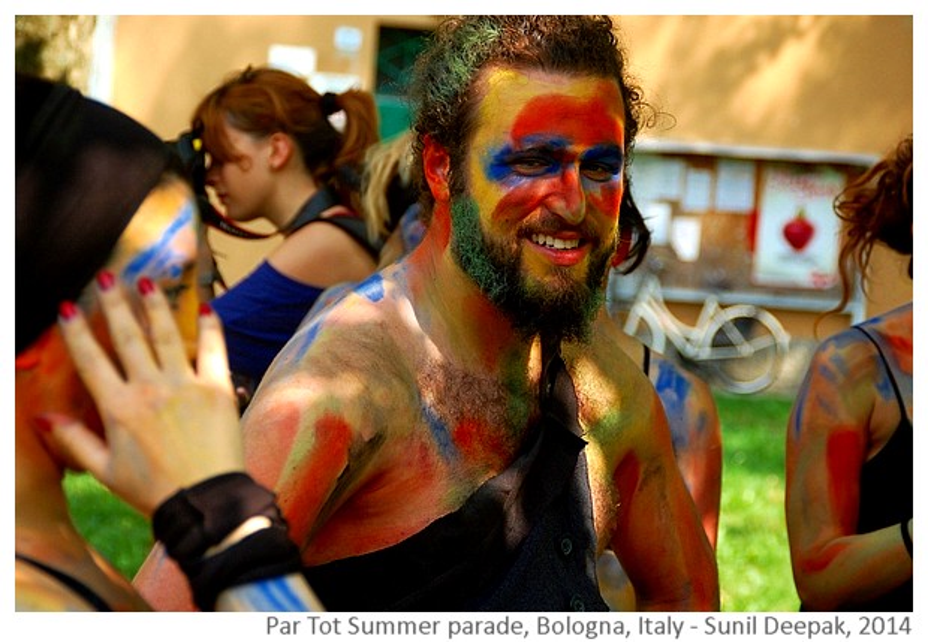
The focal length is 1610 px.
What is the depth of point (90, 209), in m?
1.82
